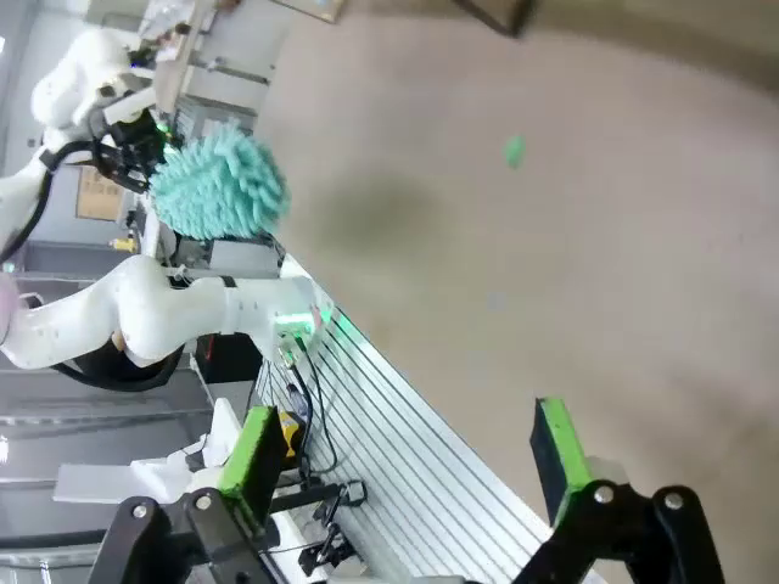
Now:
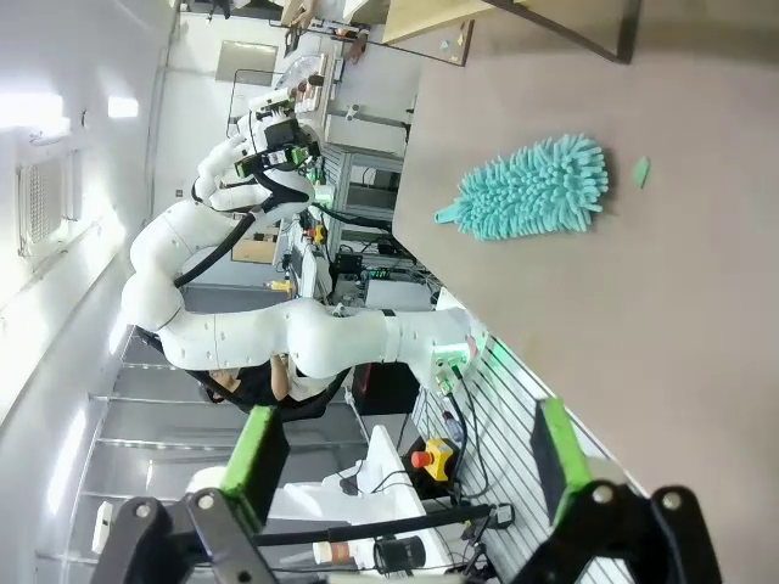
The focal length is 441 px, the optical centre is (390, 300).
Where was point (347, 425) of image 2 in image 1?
[193, 392]
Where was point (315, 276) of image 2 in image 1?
[158, 236]
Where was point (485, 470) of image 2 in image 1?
[332, 445]
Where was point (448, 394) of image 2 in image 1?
[291, 367]
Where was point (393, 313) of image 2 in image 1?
[234, 283]
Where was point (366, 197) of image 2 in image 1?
hidden
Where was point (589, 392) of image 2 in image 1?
[443, 376]
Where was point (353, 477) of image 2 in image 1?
[198, 453]
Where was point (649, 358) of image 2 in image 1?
[510, 346]
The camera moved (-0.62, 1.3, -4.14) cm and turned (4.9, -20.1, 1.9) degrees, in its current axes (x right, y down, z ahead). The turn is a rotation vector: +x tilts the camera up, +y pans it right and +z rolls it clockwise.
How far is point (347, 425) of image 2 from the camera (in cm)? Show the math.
Match in image 1: (193, 392)
Lens distortion: too large to triangulate
Depth ≈ 361.7 cm
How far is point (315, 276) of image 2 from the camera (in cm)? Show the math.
Match in image 1: (158, 236)
Lens distortion: too large to triangulate
Depth ≈ 227.7 cm
